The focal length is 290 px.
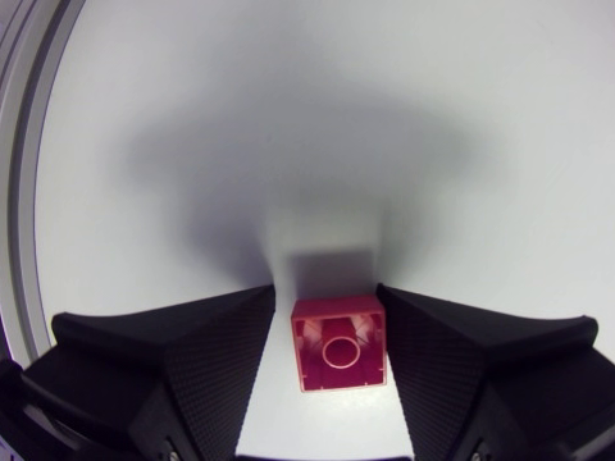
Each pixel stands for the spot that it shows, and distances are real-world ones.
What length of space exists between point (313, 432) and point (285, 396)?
0.027 m

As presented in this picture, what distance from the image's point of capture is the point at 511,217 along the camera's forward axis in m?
0.109

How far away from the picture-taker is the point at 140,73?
11.4 cm

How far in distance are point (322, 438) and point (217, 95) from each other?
171 millimetres

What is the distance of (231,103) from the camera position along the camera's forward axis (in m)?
0.113

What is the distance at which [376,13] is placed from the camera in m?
0.106

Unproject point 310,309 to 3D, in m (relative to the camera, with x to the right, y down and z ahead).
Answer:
(0.001, 0.029, 0.105)

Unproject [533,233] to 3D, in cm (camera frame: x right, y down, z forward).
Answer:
(10.8, 0.3, 10.9)

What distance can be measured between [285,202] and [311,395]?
88 mm

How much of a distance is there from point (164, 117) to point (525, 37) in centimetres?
19.6

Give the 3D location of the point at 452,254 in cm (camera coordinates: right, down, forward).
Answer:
(6.1, 1.1, 11.2)

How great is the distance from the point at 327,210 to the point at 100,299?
0.414 feet

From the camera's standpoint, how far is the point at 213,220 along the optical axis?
0.116 meters

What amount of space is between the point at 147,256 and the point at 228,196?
0.049 m

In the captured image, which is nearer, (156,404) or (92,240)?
(156,404)

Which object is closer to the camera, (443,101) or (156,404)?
(156,404)

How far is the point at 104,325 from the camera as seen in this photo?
0.048 m

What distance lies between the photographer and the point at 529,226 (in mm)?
109

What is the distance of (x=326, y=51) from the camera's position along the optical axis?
0.358 feet

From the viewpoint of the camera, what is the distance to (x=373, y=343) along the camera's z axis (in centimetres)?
10.6
